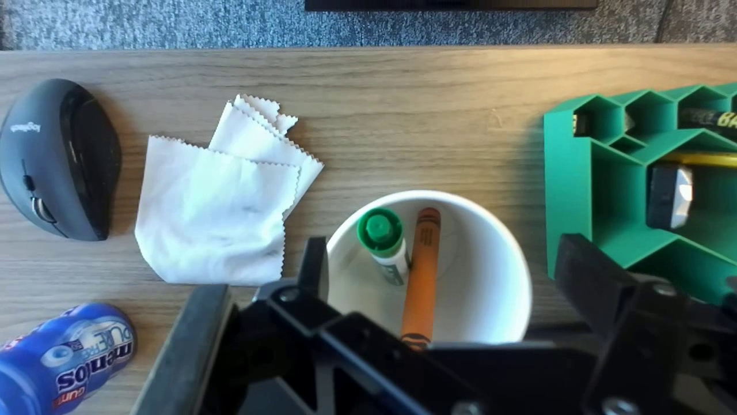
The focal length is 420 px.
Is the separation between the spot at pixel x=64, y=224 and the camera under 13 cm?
No

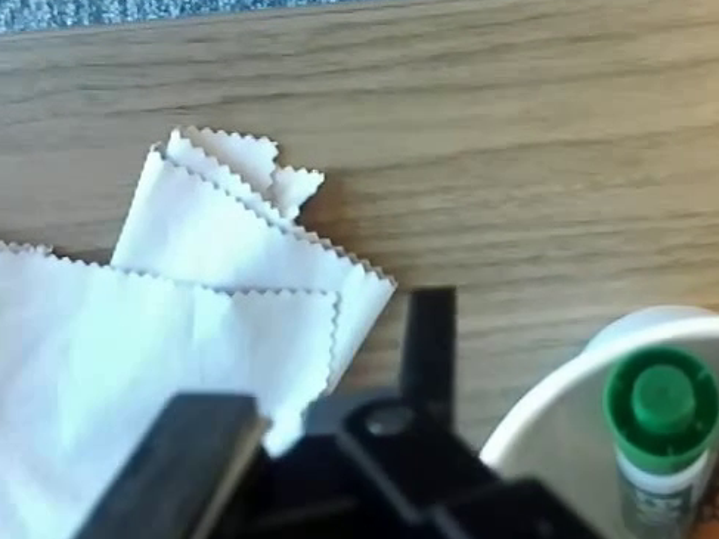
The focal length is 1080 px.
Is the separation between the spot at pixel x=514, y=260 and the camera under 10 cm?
No

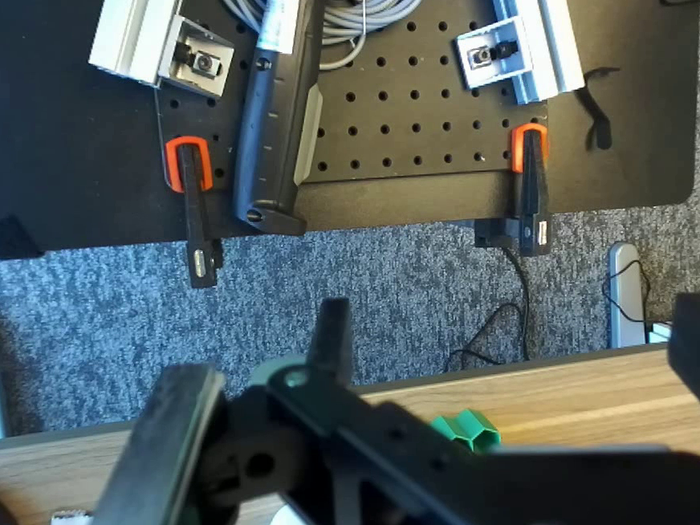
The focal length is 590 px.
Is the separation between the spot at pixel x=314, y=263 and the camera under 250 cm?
Yes

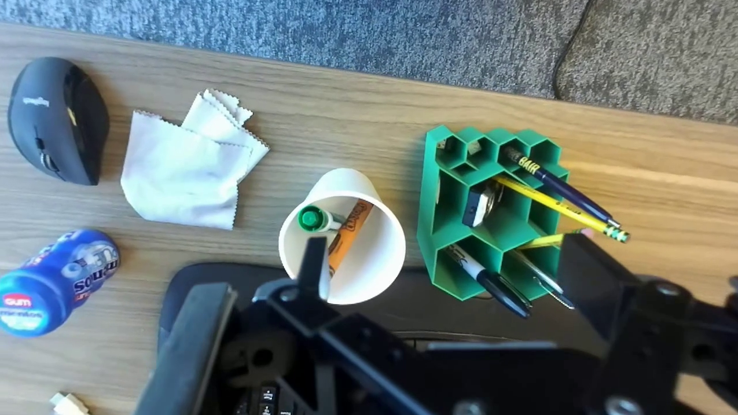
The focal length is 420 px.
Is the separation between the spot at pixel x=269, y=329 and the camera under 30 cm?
Yes

